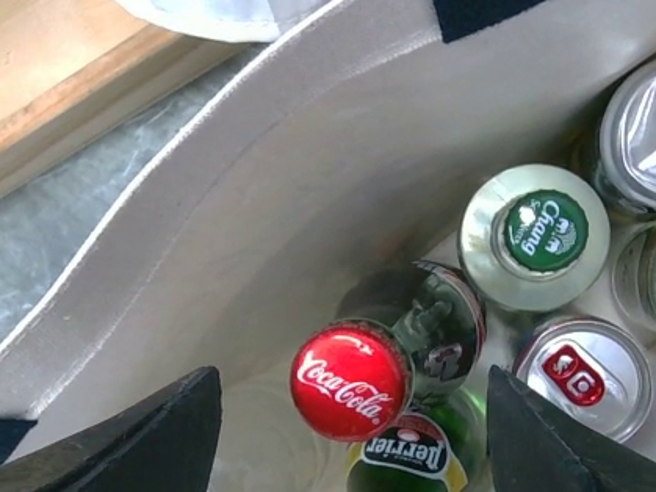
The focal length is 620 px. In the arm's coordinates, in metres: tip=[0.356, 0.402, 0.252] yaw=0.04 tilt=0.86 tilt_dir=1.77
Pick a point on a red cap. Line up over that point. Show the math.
Red cap: pixel (351, 389)
Where the gripper would land: (350, 380)
Offset right in the image ≈ 0.003 m
Offset up in the image ≈ 0.000 m
Image right, in the arm's axes = (cos(yaw), sin(yaw)) = (cos(0.04), sin(0.04)) = (0.999, 0.040)
Image up, in the arm's axes = (-sin(yaw), cos(yaw)) = (-0.040, 0.999)
Move = offset right × image right + offset up × image up = 0.003 × (0.999, 0.040) + 0.000 × (-0.040, 0.999) = (0.003, 0.000) m
Goal = tip + move = (0.356, 0.402) + (0.003, 0.000) = (0.359, 0.402) m
Length of the move = √(0.003² + 0.000²) = 0.003 m
Lined up to begin with (within 0.02 m)? 0.003 < 0.02, so yes
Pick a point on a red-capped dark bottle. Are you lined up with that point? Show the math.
Red-capped dark bottle: pixel (371, 365)
Where the gripper would land: (350, 380)
Offset right in the image ≈ 0.008 m
Offset up in the image ≈ 0.006 m
Image right, in the arm's axes = (cos(yaw), sin(yaw)) = (cos(0.04), sin(0.04)) = (0.999, 0.040)
Image up, in the arm's axes = (-sin(yaw), cos(yaw)) = (-0.040, 0.999)
Move = offset right × image right + offset up × image up = 0.008 × (0.999, 0.040) + 0.006 × (-0.040, 0.999) = (0.008, 0.006) m
Goal = tip + move = (0.356, 0.402) + (0.008, 0.006) = (0.364, 0.408) m
Length of the move = √(0.008² + 0.006²) = 0.010 m
Lined up (within 0.02 m)? 0.010 < 0.02, so yes
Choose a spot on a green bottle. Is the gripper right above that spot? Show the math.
Green bottle: pixel (410, 475)
Where the gripper would land: (350, 380)
Offset right in the image ≈ 0.002 m
Offset up in the image ≈ -0.053 m
Image right, in the arm's axes = (cos(yaw), sin(yaw)) = (cos(0.04), sin(0.04)) = (0.999, 0.040)
Image up, in the arm's axes = (-sin(yaw), cos(yaw)) = (-0.040, 0.999)
Move = offset right × image right + offset up × image up = 0.002 × (0.999, 0.040) + (-0.053) × (-0.040, 0.999) = (0.004, -0.053) m
Goal = tip + move = (0.356, 0.402) + (0.004, -0.053) = (0.360, 0.349) m
Length of the move = √(0.004² + (-0.053)²) = 0.053 m
Lined up (within 0.02 m)? 0.053 ≥ 0.02, so no
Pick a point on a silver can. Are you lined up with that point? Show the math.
Silver can: pixel (584, 362)
Where the gripper would land: (350, 380)
Offset right in the image ≈ 0.069 m
Offset up in the image ≈ -0.007 m (as if seen from straight overhead; perspective puts the point's pixel above the landing spot)
Image right, in the arm's axes = (cos(yaw), sin(yaw)) = (cos(0.04), sin(0.04)) = (0.999, 0.040)
Image up, in the arm's axes = (-sin(yaw), cos(yaw)) = (-0.040, 0.999)
Move = offset right × image right + offset up × image up = 0.069 × (0.999, 0.040) + (-0.007) × (-0.040, 0.999) = (0.069, -0.004) m
Goal = tip + move = (0.356, 0.402) + (0.069, -0.004) = (0.425, 0.398) m
Length of the move = √(0.069² + (-0.004)²) = 0.069 m
Lined up (within 0.02 m)? 0.069 ≥ 0.02, so no
